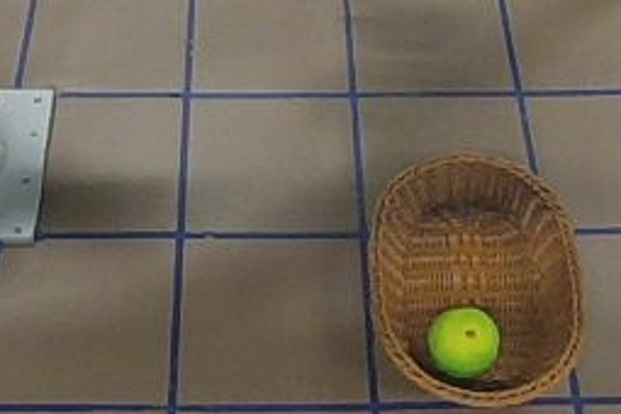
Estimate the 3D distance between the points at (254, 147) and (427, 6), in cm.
39.1
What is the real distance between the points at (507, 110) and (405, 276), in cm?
33.1
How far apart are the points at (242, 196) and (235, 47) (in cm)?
26.9
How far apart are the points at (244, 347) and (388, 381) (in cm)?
17.9
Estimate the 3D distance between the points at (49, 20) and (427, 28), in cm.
57.6
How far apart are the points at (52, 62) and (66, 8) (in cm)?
11.3
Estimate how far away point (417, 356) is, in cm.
102.1
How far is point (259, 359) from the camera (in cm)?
109.1
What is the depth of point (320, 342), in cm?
110.5
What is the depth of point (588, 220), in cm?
118.8
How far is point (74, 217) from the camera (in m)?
1.196
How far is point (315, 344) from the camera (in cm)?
110.4
